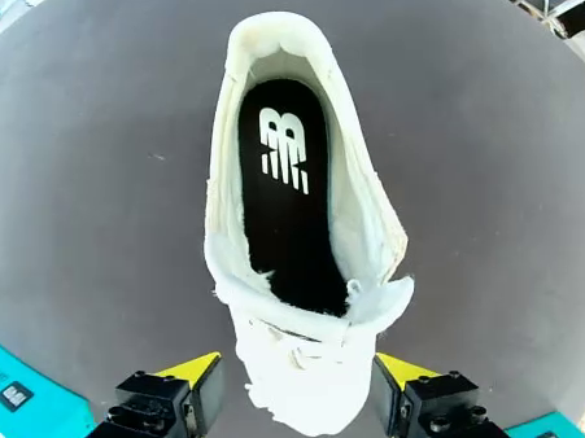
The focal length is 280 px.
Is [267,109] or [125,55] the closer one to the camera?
[267,109]

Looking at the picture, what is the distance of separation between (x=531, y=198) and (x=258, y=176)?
11.09 inches

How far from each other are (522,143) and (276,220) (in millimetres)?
275

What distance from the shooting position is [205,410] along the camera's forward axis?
0.076 m

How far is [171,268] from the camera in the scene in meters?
0.219

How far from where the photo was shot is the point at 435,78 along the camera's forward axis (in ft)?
0.698

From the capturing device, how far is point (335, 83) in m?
0.122

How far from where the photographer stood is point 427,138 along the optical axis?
0.703ft

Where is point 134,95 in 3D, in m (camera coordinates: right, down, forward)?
(-0.152, -0.125, 0.215)

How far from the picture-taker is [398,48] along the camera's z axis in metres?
0.212

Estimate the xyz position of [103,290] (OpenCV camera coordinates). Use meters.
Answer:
(-0.191, 0.065, 0.220)

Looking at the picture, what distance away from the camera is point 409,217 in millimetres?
216

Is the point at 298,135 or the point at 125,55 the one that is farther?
the point at 125,55

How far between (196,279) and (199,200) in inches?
2.62

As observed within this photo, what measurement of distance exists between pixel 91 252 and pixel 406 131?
31.6cm

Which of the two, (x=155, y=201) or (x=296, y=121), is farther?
(x=155, y=201)

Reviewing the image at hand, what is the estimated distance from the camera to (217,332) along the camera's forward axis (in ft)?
0.721
